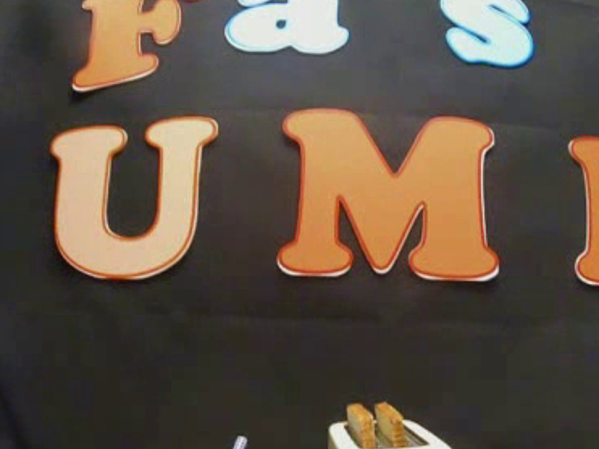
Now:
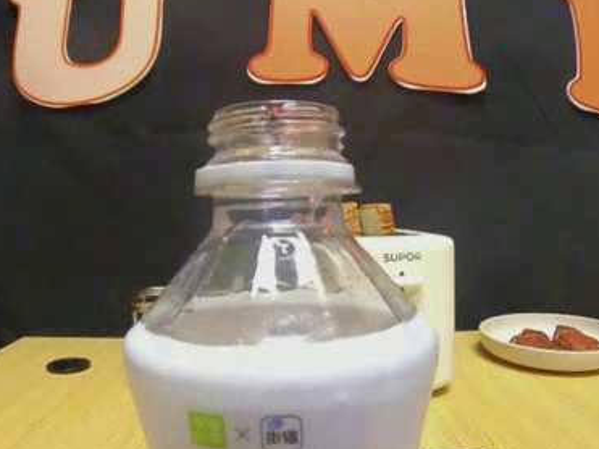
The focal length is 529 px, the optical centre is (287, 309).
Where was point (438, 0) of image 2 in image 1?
[457, 181]
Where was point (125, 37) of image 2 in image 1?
[162, 212]
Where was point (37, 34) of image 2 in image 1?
[78, 196]
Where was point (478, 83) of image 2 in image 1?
[491, 269]
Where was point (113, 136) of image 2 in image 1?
[152, 314]
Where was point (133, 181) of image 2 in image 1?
[170, 359]
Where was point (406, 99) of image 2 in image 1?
[423, 288]
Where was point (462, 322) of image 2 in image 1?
out of view
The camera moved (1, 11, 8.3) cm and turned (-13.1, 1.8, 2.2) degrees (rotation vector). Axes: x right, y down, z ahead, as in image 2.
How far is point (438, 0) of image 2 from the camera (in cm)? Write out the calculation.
Same point in image 1: (457, 181)
Lens distortion: too large to triangulate
Estimated depth ≈ 63.1 cm
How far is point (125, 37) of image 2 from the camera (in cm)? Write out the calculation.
Same point in image 1: (162, 212)
Lens distortion: too large to triangulate
Estimated depth ≈ 64.2 cm
